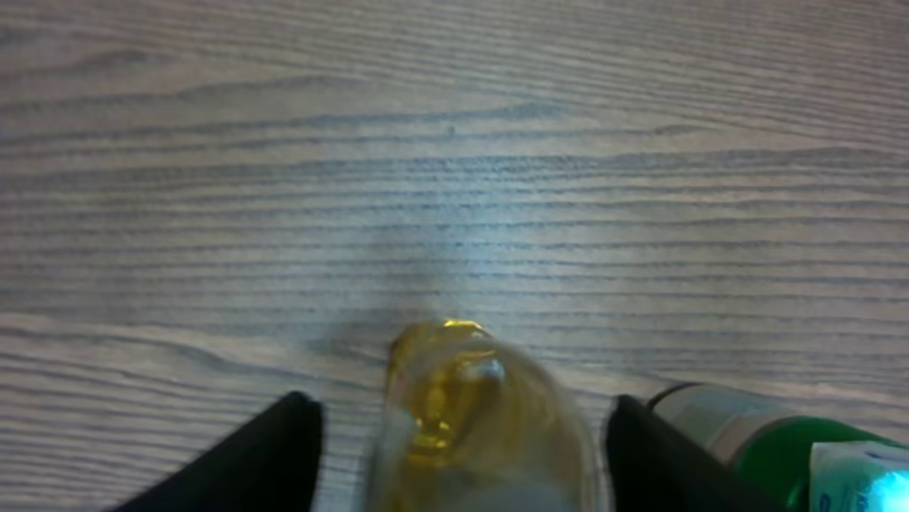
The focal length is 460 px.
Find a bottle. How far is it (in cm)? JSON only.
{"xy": [485, 447], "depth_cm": 18.8}
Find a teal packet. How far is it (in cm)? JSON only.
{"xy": [859, 470], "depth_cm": 11.1}
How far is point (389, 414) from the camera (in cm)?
19.6
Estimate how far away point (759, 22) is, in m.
0.232
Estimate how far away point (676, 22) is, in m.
0.228
